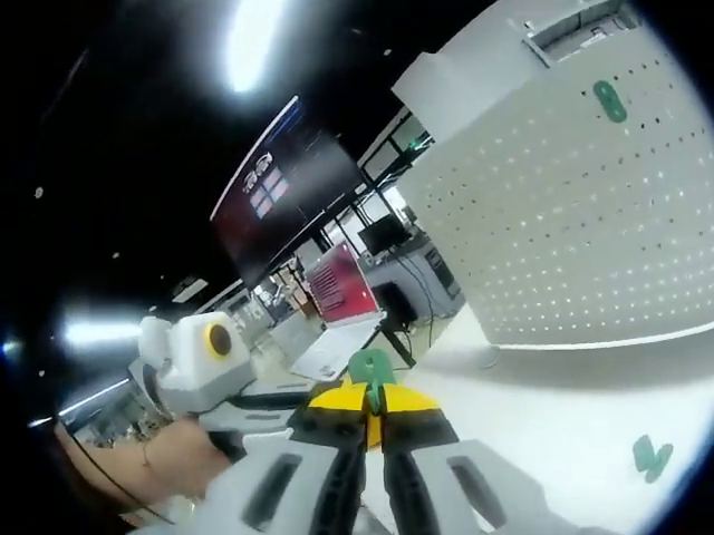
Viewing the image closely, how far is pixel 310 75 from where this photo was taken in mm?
1681

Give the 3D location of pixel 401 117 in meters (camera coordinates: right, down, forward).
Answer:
(0.468, -2.510, 3.167)

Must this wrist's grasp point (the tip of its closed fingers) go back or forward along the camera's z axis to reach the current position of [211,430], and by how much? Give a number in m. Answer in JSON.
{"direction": "back", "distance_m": 0.032}

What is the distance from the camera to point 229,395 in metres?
0.13

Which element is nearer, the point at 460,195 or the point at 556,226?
the point at 556,226

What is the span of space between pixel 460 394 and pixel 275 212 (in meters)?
0.66

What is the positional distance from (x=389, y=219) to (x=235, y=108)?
7.542ft

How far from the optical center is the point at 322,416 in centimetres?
7.1

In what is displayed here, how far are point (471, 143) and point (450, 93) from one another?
268.9 centimetres

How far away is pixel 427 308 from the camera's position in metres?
2.69

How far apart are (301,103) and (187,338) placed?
634 mm

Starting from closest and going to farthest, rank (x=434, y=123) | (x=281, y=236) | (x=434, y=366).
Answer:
(x=434, y=366) → (x=281, y=236) → (x=434, y=123)

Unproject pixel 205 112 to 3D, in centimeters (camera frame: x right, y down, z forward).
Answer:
(-154.1, -150.7, 138.2)

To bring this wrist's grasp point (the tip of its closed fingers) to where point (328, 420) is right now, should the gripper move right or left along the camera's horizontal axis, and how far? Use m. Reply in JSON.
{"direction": "left", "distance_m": 0.026}

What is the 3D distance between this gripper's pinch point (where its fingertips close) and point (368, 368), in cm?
1.3

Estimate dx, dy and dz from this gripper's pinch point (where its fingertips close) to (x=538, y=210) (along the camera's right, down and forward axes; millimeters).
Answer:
(189, -133, 98)

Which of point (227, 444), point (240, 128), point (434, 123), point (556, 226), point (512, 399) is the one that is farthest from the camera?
point (434, 123)

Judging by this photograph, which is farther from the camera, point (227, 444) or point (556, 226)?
point (556, 226)

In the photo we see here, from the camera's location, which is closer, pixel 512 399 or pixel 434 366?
pixel 512 399

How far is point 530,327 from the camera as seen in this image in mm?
324

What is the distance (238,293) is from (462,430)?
597.8 centimetres

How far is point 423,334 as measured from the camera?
2490 mm

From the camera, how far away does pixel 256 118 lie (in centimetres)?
190.6

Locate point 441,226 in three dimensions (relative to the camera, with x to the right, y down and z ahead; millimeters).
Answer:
(110, -75, 359)

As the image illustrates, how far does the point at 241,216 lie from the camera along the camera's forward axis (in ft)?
2.29

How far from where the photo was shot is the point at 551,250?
237 millimetres

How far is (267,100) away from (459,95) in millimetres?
2065
